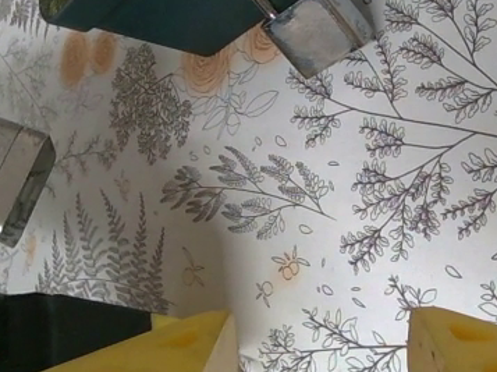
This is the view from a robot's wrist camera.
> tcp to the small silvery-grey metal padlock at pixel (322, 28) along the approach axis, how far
Roughly 4.4 inches.
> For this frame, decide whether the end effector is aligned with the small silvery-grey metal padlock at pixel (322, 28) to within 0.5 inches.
no
